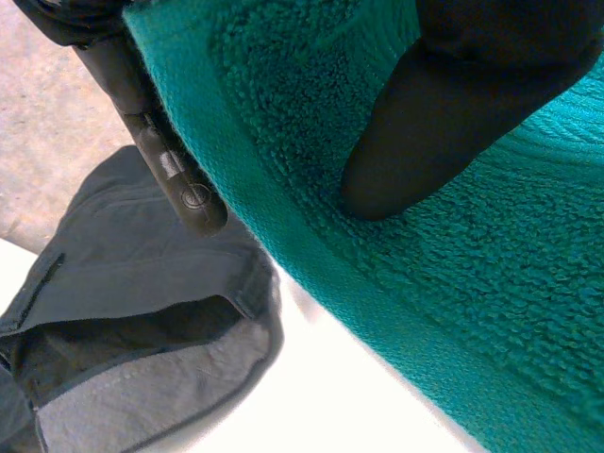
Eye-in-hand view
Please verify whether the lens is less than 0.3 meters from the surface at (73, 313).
yes
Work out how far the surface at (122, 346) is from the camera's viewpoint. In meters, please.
0.202 meters
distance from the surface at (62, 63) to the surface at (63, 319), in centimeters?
46.8 centimeters
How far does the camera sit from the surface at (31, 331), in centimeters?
20.3 centimeters
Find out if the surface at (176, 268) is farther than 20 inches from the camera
no
